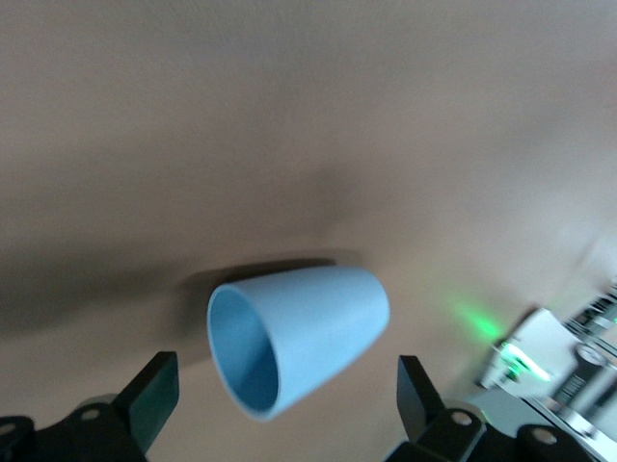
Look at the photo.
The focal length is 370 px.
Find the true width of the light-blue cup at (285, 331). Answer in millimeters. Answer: Approx. 63 millimeters.
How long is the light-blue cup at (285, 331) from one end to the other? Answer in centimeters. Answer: Approx. 10.4 centimeters.
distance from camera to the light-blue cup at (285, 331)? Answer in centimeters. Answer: Approx. 16.9 centimeters.
